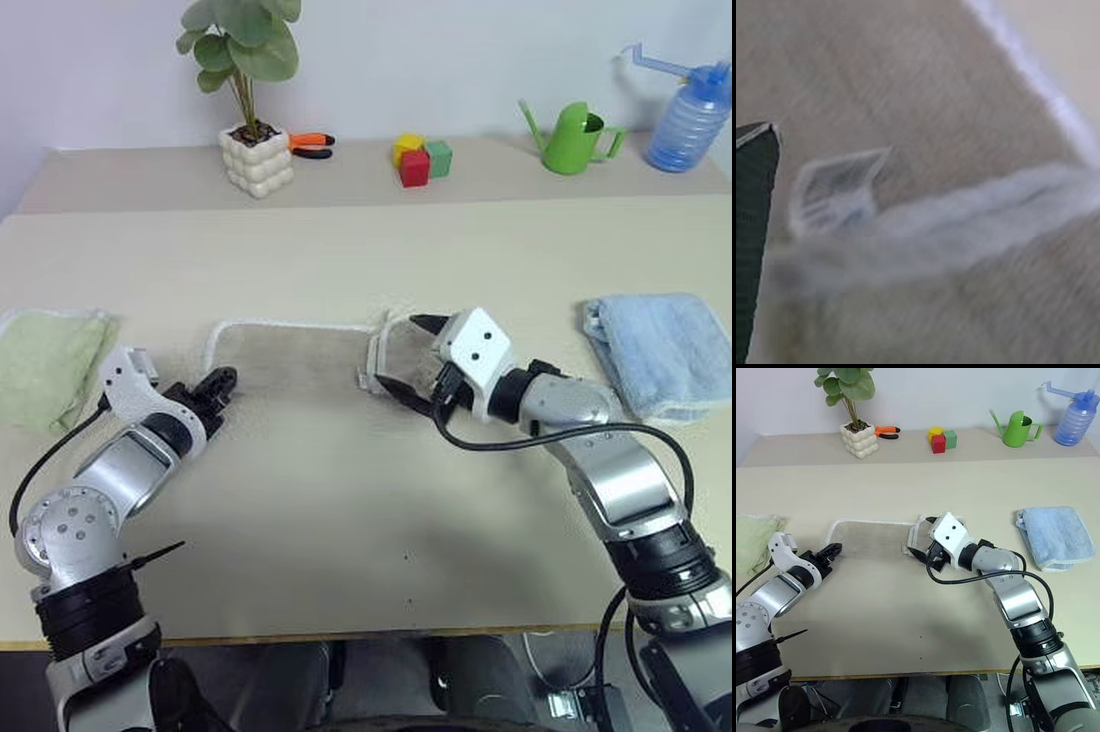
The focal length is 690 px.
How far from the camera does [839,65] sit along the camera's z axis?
0.173 meters

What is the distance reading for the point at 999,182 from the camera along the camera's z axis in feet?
0.513

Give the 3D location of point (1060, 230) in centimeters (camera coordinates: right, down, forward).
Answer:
(3.0, 1.0, 14.7)

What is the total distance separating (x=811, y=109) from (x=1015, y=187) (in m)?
0.051

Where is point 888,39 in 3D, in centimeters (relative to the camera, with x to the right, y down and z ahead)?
(-0.8, -3.9, 18.6)

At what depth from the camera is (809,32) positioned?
179 millimetres

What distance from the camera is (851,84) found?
0.558ft

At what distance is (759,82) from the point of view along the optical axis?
0.538 feet

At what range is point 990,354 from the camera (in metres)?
0.123

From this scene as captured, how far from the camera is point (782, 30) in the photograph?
0.579 ft

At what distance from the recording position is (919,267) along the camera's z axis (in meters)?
0.135

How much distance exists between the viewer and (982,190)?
15.4 centimetres

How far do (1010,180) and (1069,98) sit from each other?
42mm

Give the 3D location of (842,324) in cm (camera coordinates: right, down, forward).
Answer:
(-1.3, 2.5, 12.5)
